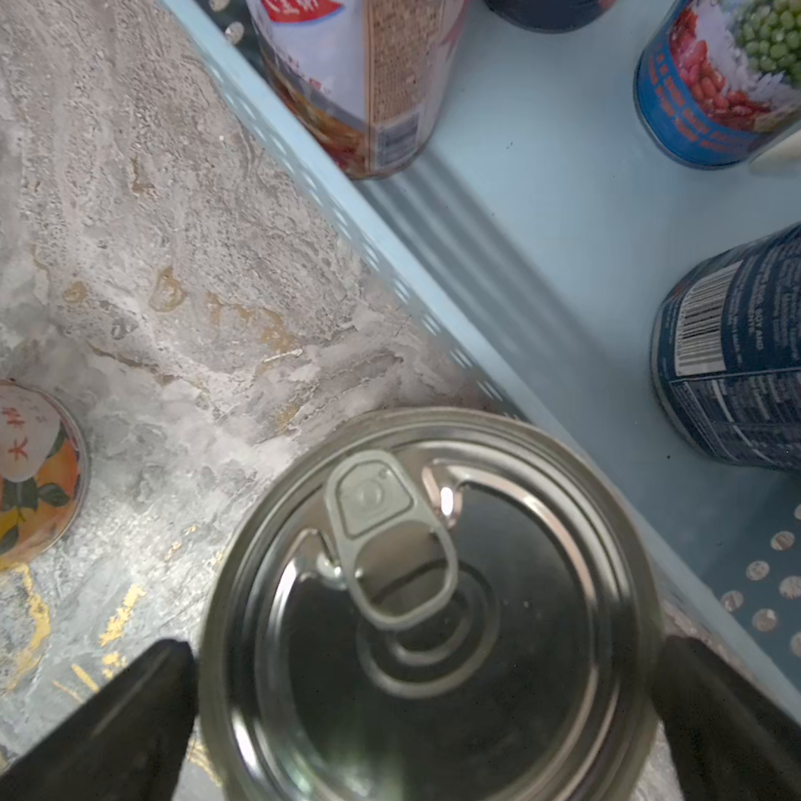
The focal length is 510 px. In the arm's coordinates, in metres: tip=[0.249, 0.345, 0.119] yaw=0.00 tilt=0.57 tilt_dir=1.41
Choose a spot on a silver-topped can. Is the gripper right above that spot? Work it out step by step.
Silver-topped can: pixel (433, 632)
Where the gripper would land: (437, 666)
Gap right in the picture ≈ -0.001 m
Gap up in the picture ≈ 0.006 m
Picture right, in the arm's axes = (cos(yaw), sin(yaw)) = (cos(0.00), sin(0.00)) = (1.000, 0.000)
Picture up, in the arm's axes = (-sin(yaw), cos(yaw)) = (0.000, 1.000)
Move = gap right * picture right + gap up * picture up = -0.001 * (1.000, 0.000) + 0.006 * (0.000, 1.000) = (-0.001, 0.006) m
New position = tip + move = (0.249, 0.345) + (-0.001, 0.006) = (0.248, 0.351) m
Length of the move = sqrt((-0.001)^2 + 0.006^2) = 0.006 m
Lined up (within 0.02 m)? 0.006 < 0.02, so yes
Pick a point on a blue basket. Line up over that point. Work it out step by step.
Blue basket: pixel (533, 235)
Where the gripper would land: (437, 666)
Gap right in the picture ≈ 0.051 m
Gap up in the picture ≈ 0.118 m
Picture right, in the arm's axes = (cos(yaw), sin(yaw)) = (cos(0.00), sin(0.00)) = (1.000, 0.000)
Picture up, in the arm's axes = (-sin(yaw), cos(yaw)) = (0.000, 1.000)
Move = gap right * picture right + gap up * picture up = 0.051 * (1.000, 0.000) + 0.118 * (0.000, 1.000) = (0.051, 0.118) m
New position = tip + move = (0.249, 0.345) + (0.051, 0.118) = (0.300, 0.463) m
Length of the move = sqrt(0.051^2 + 0.118^2) = 0.129 m
Already lined up (within 0.02 m)? 0.129 >= 0.02, so no
